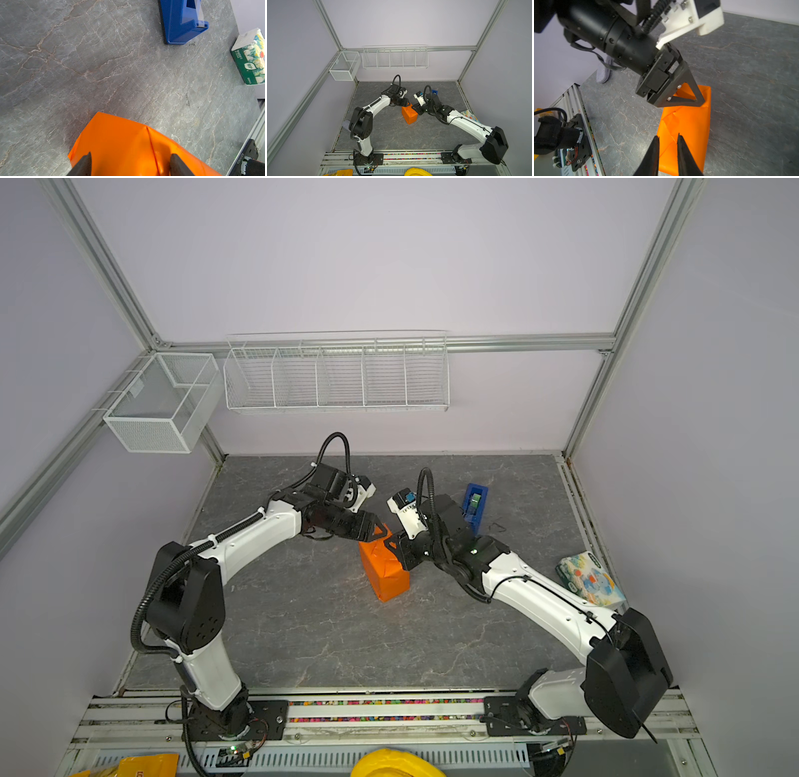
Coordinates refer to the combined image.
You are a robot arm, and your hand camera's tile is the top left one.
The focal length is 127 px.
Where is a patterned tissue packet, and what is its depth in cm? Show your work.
Location: (252, 58)
Opposite edges: (243, 34), (264, 83)
Size in the image = √((264 − 243)² + (83 − 34)²) = 53 px
True size ≈ 16.0 cm
Distance = focal length × true size ÷ size in the image = 127 × 16.0 ÷ 53 = 38.3 cm
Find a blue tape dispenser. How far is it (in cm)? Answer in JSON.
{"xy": [180, 13], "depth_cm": 23.5}
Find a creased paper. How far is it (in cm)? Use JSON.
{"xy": [120, 139], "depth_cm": 9.6}
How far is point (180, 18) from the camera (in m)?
0.237
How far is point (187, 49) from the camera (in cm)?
31.0
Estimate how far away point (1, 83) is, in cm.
15.2
